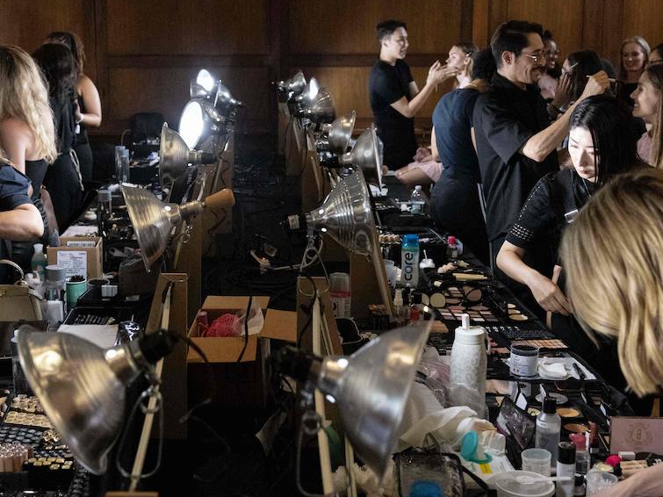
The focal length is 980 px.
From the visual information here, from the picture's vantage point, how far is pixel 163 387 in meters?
2.56

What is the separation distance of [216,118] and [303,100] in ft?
2.14

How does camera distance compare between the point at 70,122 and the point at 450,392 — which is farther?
the point at 70,122

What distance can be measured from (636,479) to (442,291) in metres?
1.89

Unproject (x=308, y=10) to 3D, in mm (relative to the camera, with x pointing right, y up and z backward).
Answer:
(-213, 2226, -9066)

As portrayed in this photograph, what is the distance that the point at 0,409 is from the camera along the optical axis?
2723mm

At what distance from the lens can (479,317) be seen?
11.9 ft

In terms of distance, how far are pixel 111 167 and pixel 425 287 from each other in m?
5.15

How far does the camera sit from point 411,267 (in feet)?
13.2

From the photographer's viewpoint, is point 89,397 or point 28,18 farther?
point 28,18

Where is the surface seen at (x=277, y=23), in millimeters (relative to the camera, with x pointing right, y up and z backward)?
(-499, 2101, -9044)

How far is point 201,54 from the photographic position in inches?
359

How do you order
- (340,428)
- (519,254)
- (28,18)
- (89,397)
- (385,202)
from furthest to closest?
(28,18), (385,202), (519,254), (340,428), (89,397)

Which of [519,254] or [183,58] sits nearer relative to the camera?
[519,254]

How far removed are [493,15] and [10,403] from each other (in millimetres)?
7324

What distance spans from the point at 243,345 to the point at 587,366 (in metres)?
1.10

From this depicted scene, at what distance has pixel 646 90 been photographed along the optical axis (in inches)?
149

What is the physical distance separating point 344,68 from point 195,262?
238 inches

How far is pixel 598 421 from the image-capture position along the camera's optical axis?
2673 mm

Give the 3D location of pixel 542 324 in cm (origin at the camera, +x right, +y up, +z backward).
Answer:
(75, -27, -355)

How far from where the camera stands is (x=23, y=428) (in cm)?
248

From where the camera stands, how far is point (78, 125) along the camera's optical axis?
247 inches

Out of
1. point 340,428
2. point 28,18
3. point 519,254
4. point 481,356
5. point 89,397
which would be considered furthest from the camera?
point 28,18
